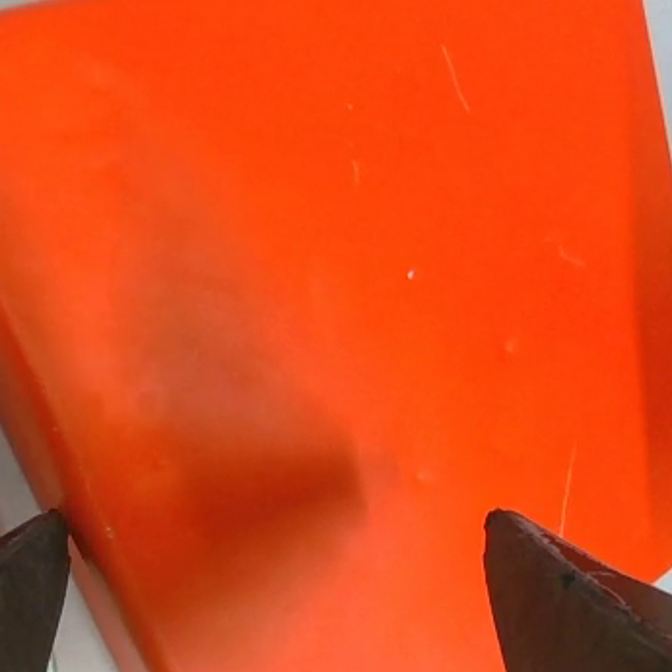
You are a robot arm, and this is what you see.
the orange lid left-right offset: Right by 6 mm.
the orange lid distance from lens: 151 mm.
